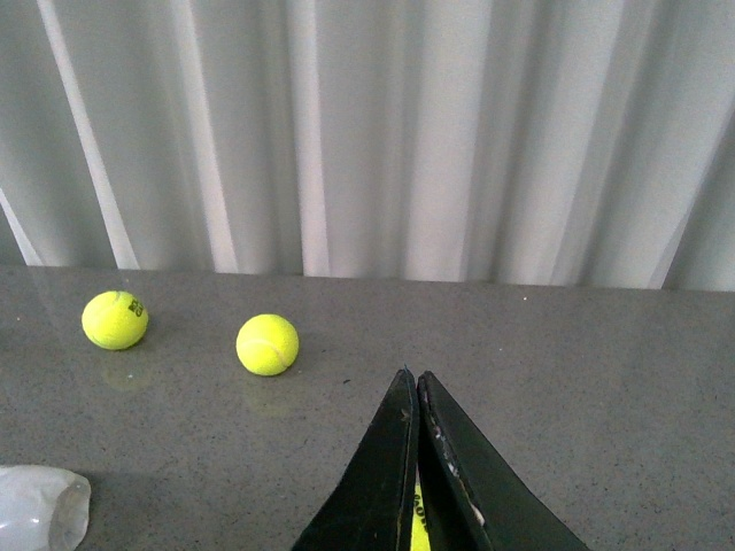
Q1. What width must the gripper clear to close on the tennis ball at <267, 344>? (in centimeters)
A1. 6.6 centimetres.

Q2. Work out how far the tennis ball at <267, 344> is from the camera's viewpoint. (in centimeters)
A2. 48.2 centimetres.

